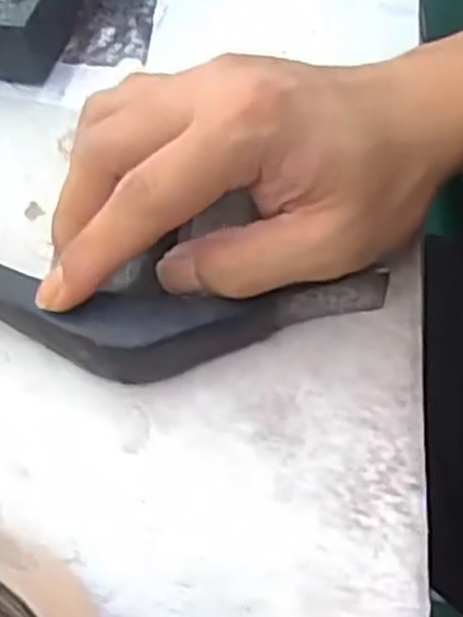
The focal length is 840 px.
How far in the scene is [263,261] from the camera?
0.275 m

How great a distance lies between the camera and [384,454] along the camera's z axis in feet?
0.941

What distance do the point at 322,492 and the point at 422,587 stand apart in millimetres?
41

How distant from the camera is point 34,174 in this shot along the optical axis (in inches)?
13.47

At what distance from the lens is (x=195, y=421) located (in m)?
0.292

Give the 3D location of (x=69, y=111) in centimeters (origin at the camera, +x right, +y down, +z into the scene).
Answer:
(-7.1, -8.7, 36.4)

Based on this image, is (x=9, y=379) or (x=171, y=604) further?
(x=9, y=379)

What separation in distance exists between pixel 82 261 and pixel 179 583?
106 millimetres

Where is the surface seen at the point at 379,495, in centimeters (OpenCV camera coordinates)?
(4.8, 6.1, 28.0)

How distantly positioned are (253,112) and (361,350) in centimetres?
9.8

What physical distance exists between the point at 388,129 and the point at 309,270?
0.055m

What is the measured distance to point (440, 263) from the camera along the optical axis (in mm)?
489

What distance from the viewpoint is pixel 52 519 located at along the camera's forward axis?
275 millimetres

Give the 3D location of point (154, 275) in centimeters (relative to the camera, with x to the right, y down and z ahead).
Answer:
(-2.8, -1.2, 29.9)

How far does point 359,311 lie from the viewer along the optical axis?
31.3cm

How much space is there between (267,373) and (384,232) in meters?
0.065

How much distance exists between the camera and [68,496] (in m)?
0.279

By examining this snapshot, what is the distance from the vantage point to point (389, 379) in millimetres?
301

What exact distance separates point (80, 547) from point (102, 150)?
0.429ft
